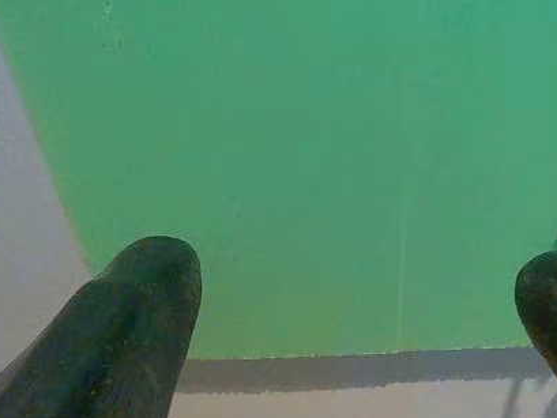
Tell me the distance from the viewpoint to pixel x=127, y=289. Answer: 7.9 cm
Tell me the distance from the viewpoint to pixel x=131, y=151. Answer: 28.4 cm
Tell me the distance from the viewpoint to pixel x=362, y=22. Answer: 23.9 cm
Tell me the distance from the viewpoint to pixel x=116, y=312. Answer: 7.4 cm
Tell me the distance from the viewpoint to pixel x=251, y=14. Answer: 24.1 cm
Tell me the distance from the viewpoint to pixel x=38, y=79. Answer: 26.6 cm
